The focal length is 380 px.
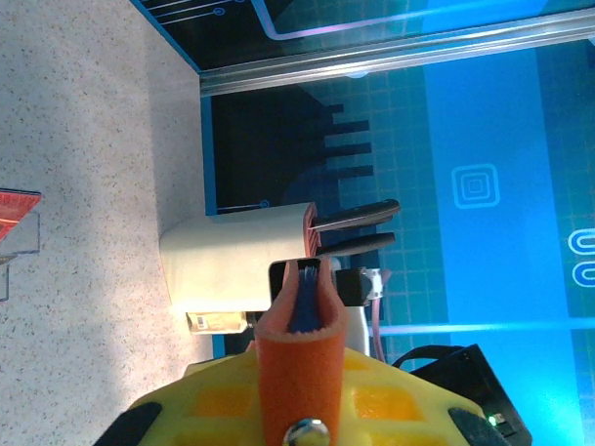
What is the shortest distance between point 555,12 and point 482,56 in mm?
127

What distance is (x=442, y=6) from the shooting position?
60.6cm

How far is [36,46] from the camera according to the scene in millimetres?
337

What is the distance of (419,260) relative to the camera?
0.676m

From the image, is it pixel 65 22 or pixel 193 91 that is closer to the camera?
pixel 65 22

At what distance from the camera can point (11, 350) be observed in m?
0.286

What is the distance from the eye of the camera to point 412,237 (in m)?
0.681

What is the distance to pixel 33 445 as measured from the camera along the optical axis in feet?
0.975

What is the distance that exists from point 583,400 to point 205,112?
83.5cm

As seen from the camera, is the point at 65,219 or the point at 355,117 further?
the point at 355,117

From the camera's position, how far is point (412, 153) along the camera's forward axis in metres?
0.694

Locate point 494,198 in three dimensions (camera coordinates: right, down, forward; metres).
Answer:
(0.346, -0.043, 0.662)

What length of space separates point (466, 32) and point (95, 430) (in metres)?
0.791

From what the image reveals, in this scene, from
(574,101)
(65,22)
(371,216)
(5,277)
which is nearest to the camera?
(5,277)

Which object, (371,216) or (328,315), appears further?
(371,216)

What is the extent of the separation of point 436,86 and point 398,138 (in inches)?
4.62

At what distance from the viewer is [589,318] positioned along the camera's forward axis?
62.2 cm

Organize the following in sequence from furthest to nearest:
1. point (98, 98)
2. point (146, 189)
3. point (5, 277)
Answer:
1. point (146, 189)
2. point (98, 98)
3. point (5, 277)

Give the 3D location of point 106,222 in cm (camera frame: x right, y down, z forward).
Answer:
(-20.6, -0.1, 40.7)

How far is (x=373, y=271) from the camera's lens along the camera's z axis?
248 mm

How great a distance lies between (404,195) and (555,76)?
0.333m

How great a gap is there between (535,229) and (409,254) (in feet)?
0.707

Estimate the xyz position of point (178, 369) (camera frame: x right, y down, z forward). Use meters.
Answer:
(-0.167, 0.205, 0.529)
